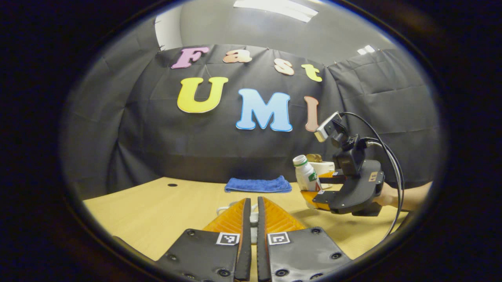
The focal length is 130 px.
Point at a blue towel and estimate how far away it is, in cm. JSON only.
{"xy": [277, 185], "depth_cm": 64.1}
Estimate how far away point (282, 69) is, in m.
0.858
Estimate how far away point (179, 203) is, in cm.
38.2
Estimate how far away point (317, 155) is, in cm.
65.7
